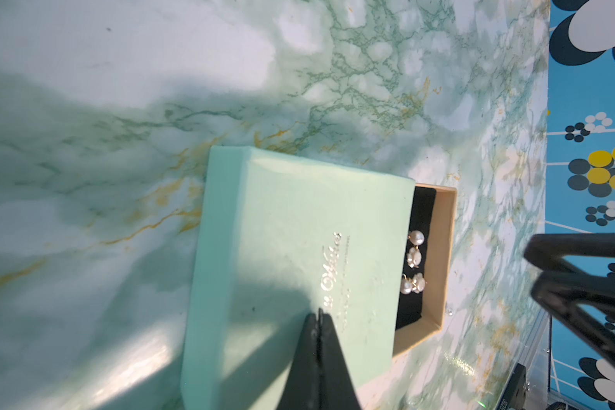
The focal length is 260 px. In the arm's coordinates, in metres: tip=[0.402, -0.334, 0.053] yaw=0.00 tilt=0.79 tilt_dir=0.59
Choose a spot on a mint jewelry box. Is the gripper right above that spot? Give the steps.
Mint jewelry box: at (302, 241)
Spot straight below the gripper: (259, 294)
Error right in the image ≈ -0.003 m
Error up in the image ≈ 0.032 m
Image right, in the arm's axes = (cos(yaw), sin(yaw)) = (cos(0.00), sin(0.00)) = (1.000, 0.000)
Image up, in the arm's axes = (-sin(yaw), cos(yaw)) = (0.000, 1.000)
Move = error right × image right + error up × image up = -0.003 × (1.000, 0.000) + 0.032 × (0.000, 1.000) = (-0.003, 0.032) m
New position = tip + move = (0.402, -0.334) + (-0.003, 0.032) = (0.399, -0.302) m
Distance to move = √((-0.003)² + 0.032²) = 0.032 m
Lined up (within 0.02 m)? 0.032 ≥ 0.02, so no
